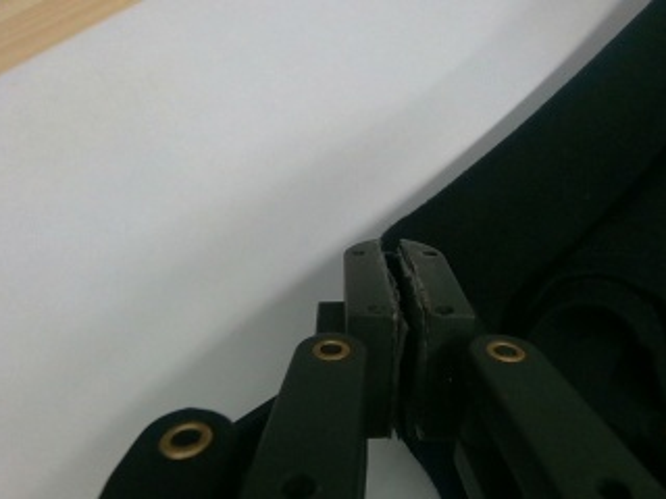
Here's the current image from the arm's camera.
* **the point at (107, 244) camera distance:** 20.7 centimetres
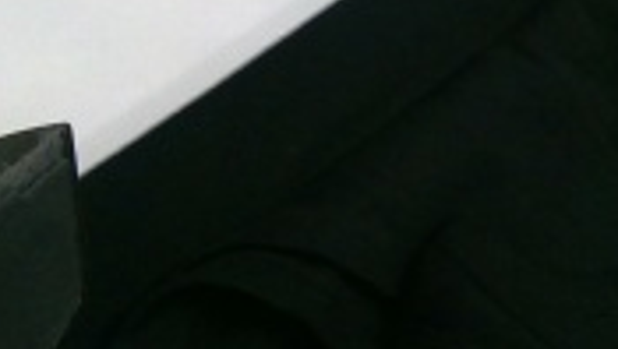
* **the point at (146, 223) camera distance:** 21.9 centimetres
